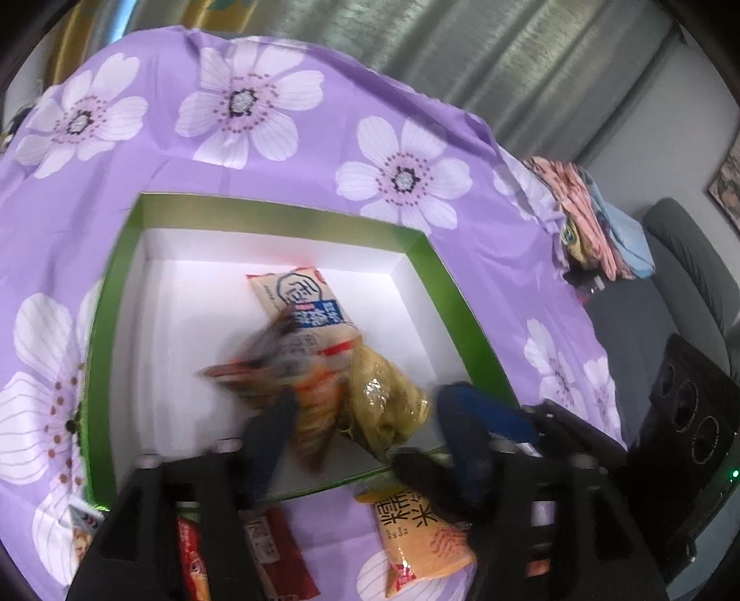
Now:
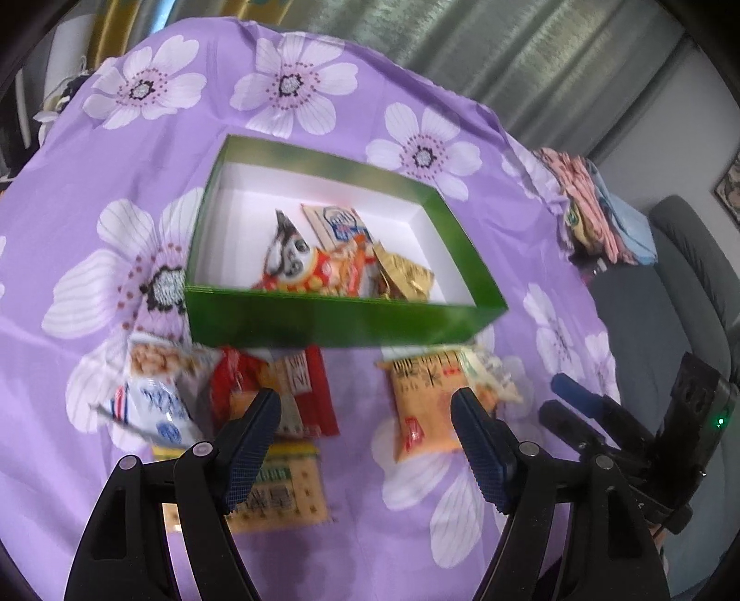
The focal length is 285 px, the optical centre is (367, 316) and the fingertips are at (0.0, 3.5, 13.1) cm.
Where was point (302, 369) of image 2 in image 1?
[265, 538]
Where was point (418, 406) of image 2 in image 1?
[408, 549]
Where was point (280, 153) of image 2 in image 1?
[214, 209]
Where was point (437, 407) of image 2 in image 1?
[430, 547]
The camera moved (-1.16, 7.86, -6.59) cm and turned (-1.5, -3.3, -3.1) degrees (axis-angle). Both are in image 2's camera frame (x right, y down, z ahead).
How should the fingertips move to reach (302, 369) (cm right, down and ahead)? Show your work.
In image 1: (265, 538)
Lens distortion: too large to triangulate
Estimated depth ≈ 18.5 cm
Right of the camera ≈ -4.4 cm
Down from the camera ≈ 3.5 cm
From the fingertips = (right, down, depth) - fingertips = (-4.4, 3.5, 18.5) - (0.0, 3.5, 13.1) = (-4.4, 0.0, 5.4) cm
Would closing now pinch that exact spot? no
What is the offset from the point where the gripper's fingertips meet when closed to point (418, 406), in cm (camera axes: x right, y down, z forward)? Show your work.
In image 1: (408, 549)
Lens distortion: too large to triangulate
Estimated depth ≈ 19.8 cm
Right of the camera ≈ 3.7 cm
Down from the camera ≈ 6.6 cm
From the fingertips = (right, down, depth) - fingertips = (3.7, 6.6, 19.8) - (0.0, 3.5, 13.1) = (3.7, 3.1, 6.7) cm
Would closing now pinch that exact spot? no
